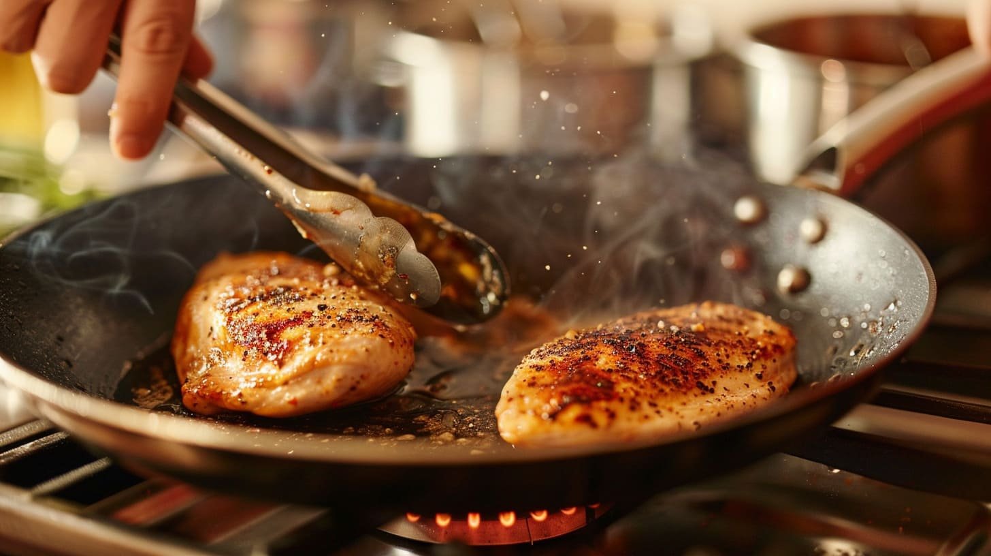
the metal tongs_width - 41 mm.
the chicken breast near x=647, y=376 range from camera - 535 mm.
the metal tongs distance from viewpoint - 592 mm.
